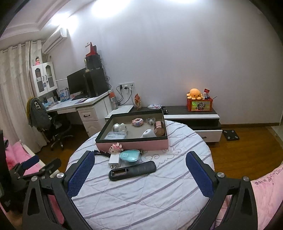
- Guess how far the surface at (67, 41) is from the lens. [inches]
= 52.6
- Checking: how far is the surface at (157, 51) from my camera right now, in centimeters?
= 121.2
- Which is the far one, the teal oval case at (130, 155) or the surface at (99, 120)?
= surface at (99, 120)
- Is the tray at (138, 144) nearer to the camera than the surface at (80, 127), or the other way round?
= tray at (138, 144)
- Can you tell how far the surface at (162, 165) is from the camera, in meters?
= 0.325
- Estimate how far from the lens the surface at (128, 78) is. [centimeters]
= 150.1
